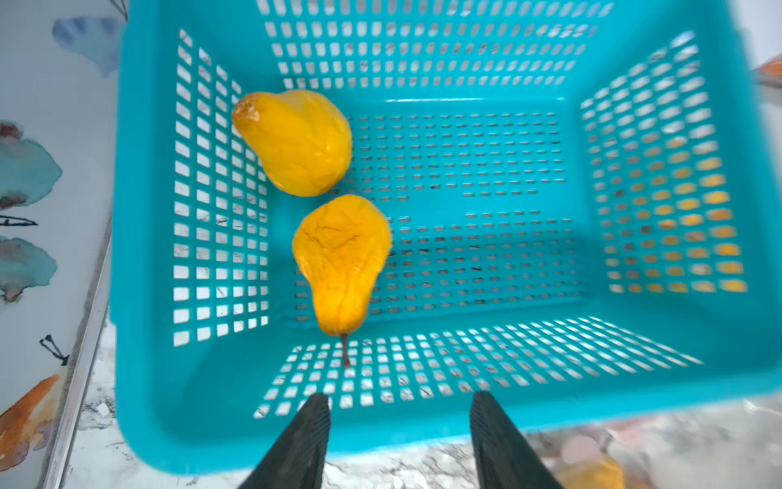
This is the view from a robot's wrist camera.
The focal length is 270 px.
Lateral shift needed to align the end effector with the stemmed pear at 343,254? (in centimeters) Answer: Left by 3.3 cm
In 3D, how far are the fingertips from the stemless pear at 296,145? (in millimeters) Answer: 153 mm
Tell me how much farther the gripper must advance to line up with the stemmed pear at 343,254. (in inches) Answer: 3.7 in
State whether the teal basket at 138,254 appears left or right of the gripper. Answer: Left
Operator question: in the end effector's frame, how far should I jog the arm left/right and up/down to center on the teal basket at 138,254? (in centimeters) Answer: Left by 11.4 cm; up by 3.1 cm
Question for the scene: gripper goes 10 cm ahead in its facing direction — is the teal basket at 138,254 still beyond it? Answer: No
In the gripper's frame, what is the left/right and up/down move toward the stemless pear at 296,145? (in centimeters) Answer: Left by 6.3 cm; up by 6.4 cm
